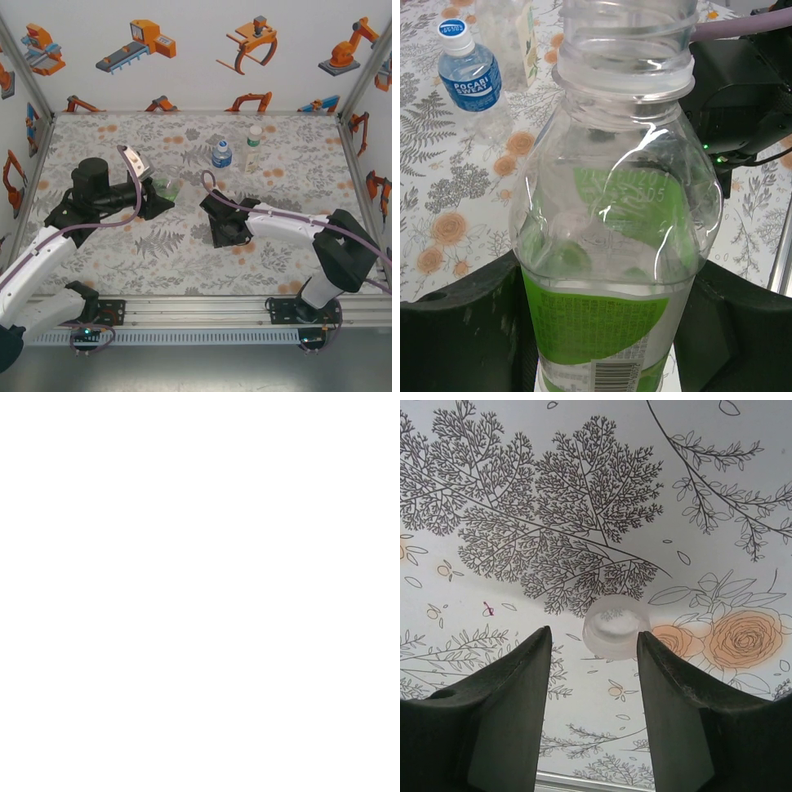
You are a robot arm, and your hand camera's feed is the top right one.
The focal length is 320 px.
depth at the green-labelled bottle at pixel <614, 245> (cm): 8.1
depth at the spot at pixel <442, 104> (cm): 47.0
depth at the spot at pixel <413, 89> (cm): 47.8
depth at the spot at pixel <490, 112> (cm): 39.2
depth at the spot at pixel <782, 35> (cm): 20.1
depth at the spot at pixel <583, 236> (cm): 8.2
